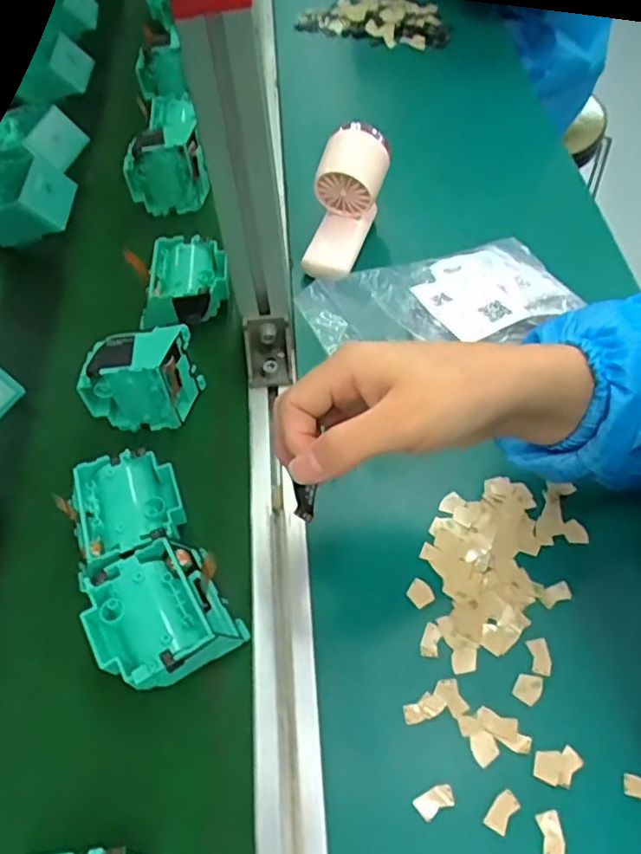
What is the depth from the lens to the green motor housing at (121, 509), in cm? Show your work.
Edge pixels: (58, 508), (173, 467)
Real size across the line of sight ≈ 8.2 cm
Size in pixels = √((173 - 58)² + (508 - 467)²) = 122 px
Focal length ≈ 640 px
Depth = focal length · real size / size in pixels = 640 · 8.2 / 122 = 43.0 cm
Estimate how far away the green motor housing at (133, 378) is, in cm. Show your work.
Edge pixels: (76, 384), (206, 384)
Real size across the line of sight ≈ 9.5 cm
Size in pixels = 206 - 76 = 130 px
Depth = focal length · real size / size in pixels = 640 · 9.5 / 130 = 46.8 cm
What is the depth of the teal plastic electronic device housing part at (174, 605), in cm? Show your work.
Edge pixels: (91, 651), (213, 582)
Real size across the line of sight ≈ 8.6 cm
Size in pixels = √((213 - 91)² + (651 - 582)²) = 140 px
Depth = focal length · real size / size in pixels = 640 · 8.6 / 140 = 39.3 cm
